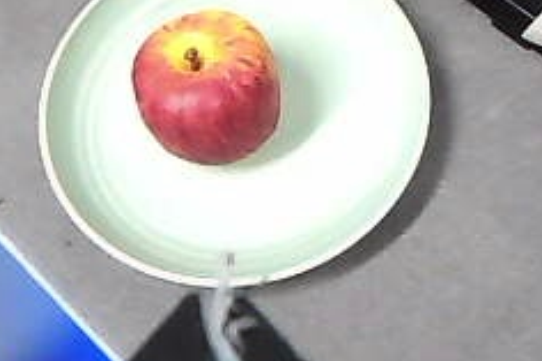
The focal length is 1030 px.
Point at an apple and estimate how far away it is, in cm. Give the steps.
Position in the image: (205, 86)
Opposite edges: (191, 15), (224, 163)
Size in pixels = √((224 - 191)² + (163 - 15)²) = 152 px
Actual size ≈ 7.3 cm
Distance = focal length × actual size / size in pixels = 1030 × 7.3 / 152 = 49.5 cm
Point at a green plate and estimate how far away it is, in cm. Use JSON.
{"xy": [350, 136], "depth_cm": 52.7}
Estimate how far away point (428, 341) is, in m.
0.482
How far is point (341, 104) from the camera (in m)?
0.536
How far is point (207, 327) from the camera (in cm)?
11.6
